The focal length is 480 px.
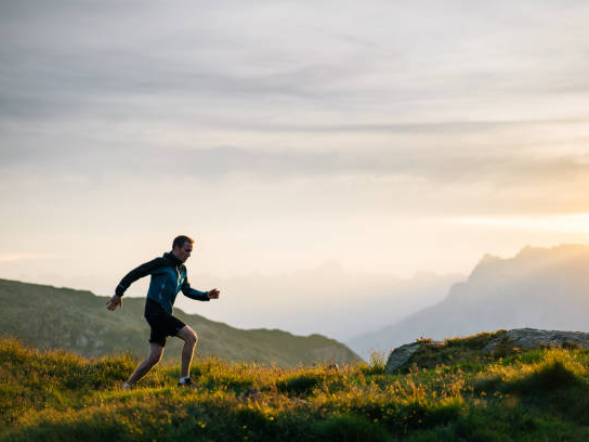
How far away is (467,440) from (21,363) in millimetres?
11028

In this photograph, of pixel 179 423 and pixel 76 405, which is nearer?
pixel 179 423

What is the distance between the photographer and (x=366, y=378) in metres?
11.2

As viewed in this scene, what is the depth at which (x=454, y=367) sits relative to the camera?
37.0 feet

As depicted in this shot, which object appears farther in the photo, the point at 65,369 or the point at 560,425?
the point at 65,369

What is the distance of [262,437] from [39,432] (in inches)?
133

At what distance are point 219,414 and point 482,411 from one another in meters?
4.08

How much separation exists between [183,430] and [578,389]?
21.5 ft

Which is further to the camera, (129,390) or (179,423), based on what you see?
(129,390)

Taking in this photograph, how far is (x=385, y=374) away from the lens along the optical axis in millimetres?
12492

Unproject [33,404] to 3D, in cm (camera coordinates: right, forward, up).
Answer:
(-524, 981, -369)

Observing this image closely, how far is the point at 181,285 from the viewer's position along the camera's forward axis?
1066 centimetres

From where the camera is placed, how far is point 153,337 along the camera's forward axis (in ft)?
33.6

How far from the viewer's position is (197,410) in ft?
24.0

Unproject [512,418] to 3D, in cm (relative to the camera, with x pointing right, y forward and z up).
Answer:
(333, 727, -302)

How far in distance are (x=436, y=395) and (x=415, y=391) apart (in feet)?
2.95

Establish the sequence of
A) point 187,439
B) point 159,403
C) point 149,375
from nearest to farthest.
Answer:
point 187,439, point 159,403, point 149,375

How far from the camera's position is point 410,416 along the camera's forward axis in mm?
7172

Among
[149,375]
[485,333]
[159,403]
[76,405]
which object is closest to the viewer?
[159,403]

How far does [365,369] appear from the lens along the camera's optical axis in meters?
12.9

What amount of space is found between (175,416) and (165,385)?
12.8 ft

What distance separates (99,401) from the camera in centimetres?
892

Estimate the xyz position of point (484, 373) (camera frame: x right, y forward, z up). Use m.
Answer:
(3.96, 9.92, -3.17)
